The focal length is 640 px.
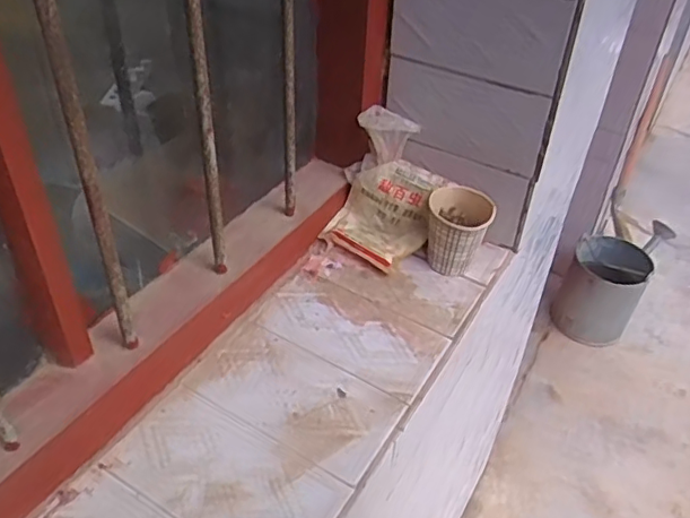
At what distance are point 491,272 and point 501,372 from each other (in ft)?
1.39

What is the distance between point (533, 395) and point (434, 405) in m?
0.82

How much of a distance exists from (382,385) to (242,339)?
0.471 feet

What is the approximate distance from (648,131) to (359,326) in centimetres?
236.0

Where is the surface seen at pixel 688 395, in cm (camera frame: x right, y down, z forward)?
(103.5, 41.0, 190.2)

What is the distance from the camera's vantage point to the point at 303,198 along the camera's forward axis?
75.2cm

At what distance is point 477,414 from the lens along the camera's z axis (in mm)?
1105

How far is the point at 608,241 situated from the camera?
1963 millimetres

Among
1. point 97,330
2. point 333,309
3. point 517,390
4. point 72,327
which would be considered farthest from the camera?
point 517,390

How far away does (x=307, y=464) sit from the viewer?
53.5cm

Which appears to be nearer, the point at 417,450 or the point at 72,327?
the point at 72,327

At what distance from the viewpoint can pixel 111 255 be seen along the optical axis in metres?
0.48

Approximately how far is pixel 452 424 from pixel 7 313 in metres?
0.79

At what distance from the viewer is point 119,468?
514 mm

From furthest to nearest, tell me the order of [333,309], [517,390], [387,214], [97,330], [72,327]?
1. [517,390]
2. [387,214]
3. [333,309]
4. [97,330]
5. [72,327]

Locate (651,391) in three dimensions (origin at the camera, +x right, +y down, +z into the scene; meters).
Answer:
(0.909, 0.394, 1.876)

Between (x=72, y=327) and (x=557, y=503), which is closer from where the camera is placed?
(x=72, y=327)

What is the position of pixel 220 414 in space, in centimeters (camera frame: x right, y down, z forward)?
(-10.9, 13.7, 56.0)

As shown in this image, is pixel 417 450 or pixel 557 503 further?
pixel 557 503

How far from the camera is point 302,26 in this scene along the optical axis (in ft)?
2.13

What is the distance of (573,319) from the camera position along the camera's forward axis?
1908mm

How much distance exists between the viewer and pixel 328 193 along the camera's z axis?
75.0 centimetres

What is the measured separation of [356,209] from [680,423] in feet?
5.08
